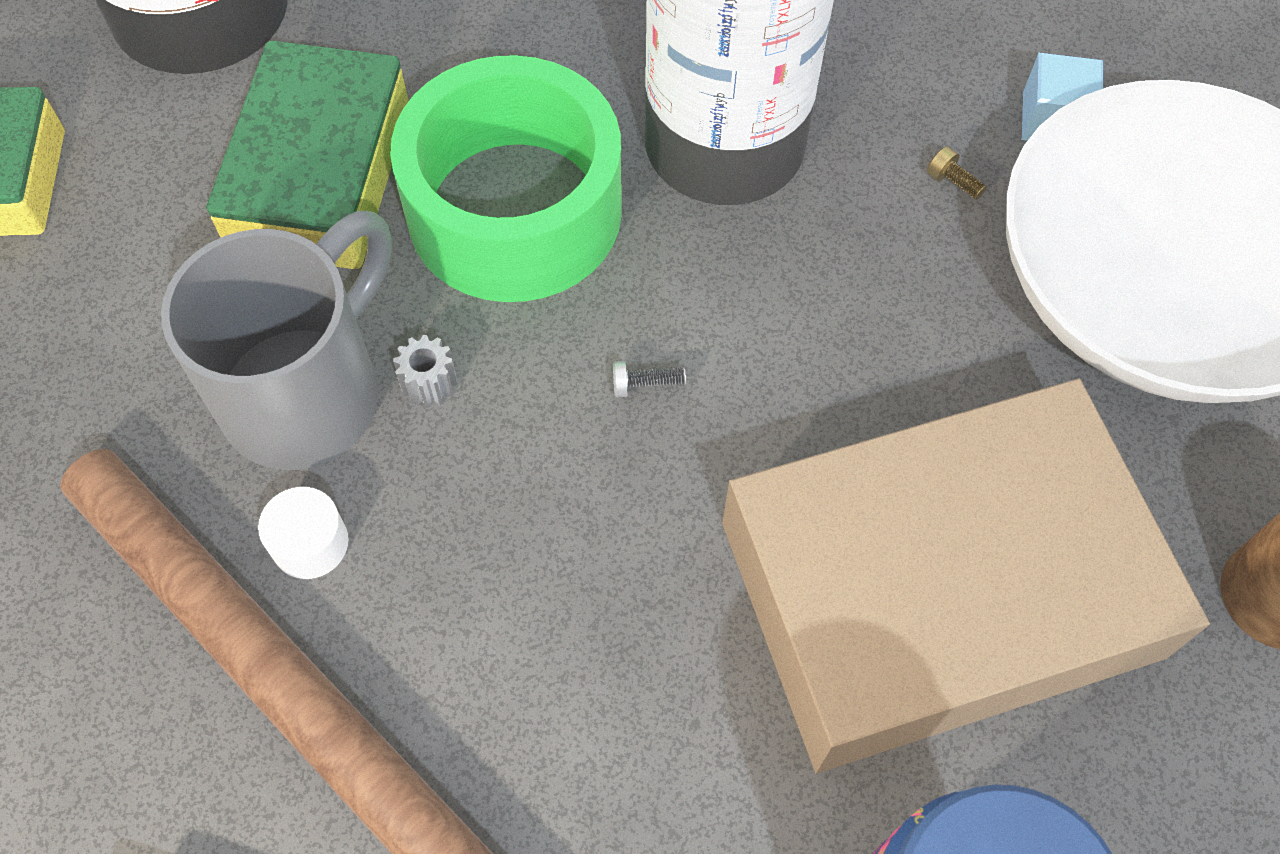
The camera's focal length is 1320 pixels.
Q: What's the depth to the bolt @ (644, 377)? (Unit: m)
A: Approximately 0.554 metres.
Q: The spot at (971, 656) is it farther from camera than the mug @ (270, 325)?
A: No.
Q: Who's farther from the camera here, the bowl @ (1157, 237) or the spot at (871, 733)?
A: The bowl @ (1157, 237).
